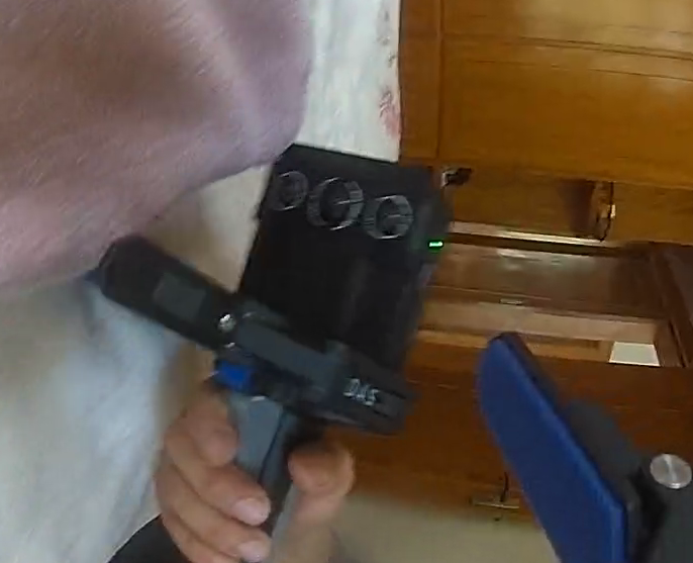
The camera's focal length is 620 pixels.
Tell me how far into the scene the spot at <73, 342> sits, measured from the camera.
22 cm

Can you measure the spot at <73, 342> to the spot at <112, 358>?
3 cm

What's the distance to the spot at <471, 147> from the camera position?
186 cm

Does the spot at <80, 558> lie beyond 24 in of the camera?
no

